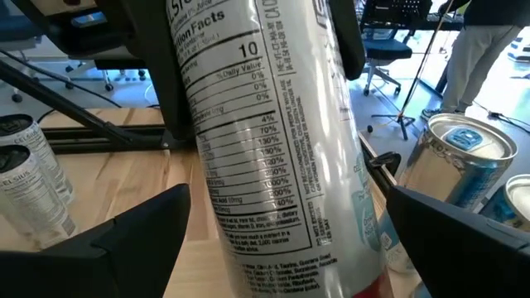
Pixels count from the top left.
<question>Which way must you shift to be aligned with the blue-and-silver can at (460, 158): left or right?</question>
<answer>Right, judging by the image.</answer>
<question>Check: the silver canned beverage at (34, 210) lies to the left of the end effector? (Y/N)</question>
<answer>Y</answer>
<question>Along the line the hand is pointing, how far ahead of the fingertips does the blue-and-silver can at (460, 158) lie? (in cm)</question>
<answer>It's 5.6 centimetres.</answer>
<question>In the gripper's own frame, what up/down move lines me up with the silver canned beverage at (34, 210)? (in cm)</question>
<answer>It's 13.2 centimetres down in the gripper's frame.</answer>
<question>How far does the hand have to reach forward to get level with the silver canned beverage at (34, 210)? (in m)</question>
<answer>0.185 metres forward.</answer>
